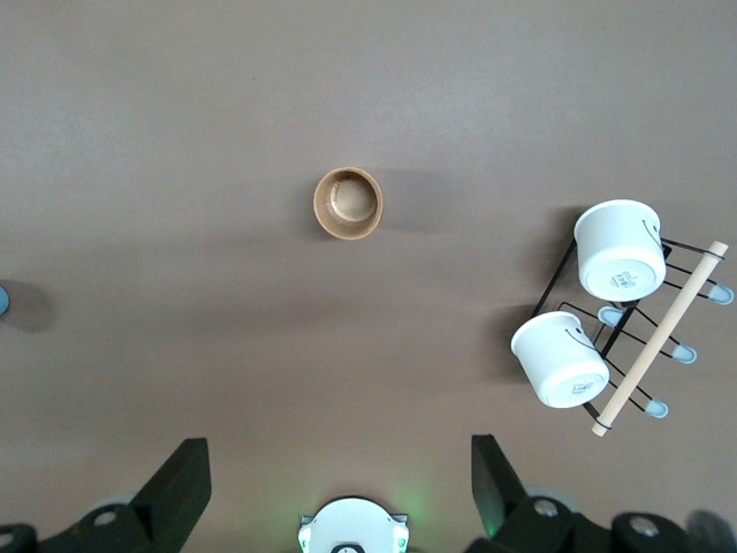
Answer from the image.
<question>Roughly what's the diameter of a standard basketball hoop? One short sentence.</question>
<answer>A standard basketball hoop is about 46 cm (18 inches) across.</answer>
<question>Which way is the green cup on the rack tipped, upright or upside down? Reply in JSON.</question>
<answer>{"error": "no green cup on the rack", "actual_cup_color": "white"}</answer>
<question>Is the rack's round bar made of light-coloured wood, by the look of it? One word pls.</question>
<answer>Yes</answer>
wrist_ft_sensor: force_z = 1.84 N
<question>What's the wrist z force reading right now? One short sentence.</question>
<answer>The wrist z force reads 1.84 N.</answer>
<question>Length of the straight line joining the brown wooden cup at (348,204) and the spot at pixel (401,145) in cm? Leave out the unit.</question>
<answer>10.7</answer>
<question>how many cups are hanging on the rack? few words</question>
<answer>Two cups</answer>
